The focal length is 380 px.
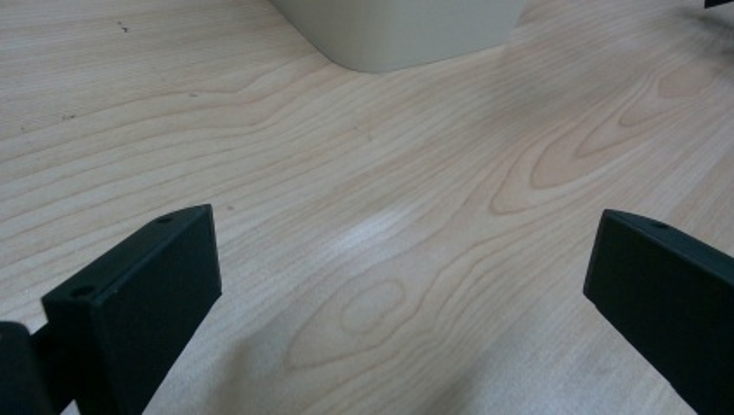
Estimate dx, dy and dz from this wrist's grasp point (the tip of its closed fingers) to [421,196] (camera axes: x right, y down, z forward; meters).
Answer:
(0.013, -0.012, 0.040)

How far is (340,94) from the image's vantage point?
0.617 ft

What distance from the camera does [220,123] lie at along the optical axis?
16.3 cm

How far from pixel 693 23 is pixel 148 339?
17.90 inches

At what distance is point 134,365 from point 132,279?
0.046ft

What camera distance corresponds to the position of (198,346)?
10.6 centimetres

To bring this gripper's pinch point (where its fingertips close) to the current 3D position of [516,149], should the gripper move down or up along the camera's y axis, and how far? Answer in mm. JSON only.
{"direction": "up", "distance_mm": 36}

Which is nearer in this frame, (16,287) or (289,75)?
(16,287)

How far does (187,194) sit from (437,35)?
0.15m

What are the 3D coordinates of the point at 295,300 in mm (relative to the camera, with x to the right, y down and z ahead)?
(-23, 29, 119)

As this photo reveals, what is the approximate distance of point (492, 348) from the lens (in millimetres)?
118

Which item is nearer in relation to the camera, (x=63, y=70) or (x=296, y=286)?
(x=296, y=286)

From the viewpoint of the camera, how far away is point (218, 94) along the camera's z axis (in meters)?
0.17

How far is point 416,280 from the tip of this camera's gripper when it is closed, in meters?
0.03

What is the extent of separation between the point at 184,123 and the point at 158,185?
0.04m

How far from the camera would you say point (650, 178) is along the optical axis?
0.18m

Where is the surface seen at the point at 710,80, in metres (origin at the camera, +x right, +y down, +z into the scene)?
(0.241, -0.089, 0.262)

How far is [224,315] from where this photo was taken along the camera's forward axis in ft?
0.37

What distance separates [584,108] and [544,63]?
0.05 m

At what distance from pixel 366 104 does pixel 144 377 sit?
0.15 metres

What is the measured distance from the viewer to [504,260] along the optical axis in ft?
0.46

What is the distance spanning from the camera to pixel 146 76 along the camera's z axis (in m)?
0.17

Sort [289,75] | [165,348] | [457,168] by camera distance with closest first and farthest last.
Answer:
[165,348] < [457,168] < [289,75]

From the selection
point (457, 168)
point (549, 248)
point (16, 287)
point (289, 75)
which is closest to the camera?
point (16, 287)

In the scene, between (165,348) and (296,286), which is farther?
(296,286)

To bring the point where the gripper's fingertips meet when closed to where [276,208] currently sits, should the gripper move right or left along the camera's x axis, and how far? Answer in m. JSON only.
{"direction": "left", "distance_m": 0.043}

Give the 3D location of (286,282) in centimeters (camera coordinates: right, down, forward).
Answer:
(-2.6, 2.4, 12.2)
